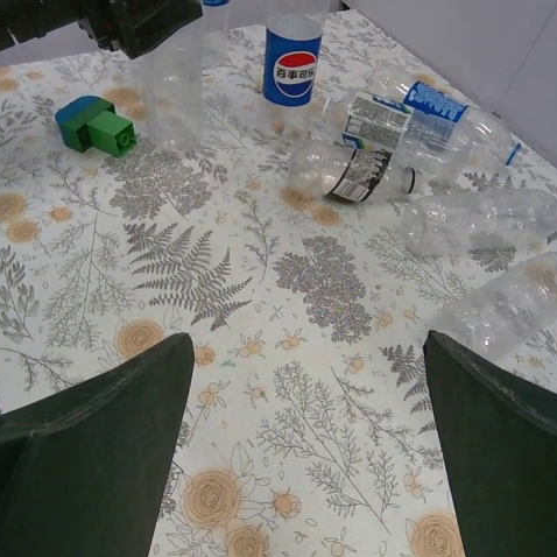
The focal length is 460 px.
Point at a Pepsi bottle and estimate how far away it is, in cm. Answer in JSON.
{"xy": [295, 22], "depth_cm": 44.6}
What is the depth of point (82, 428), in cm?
7.8
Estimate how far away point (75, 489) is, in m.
0.076
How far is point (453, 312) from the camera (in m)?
0.461
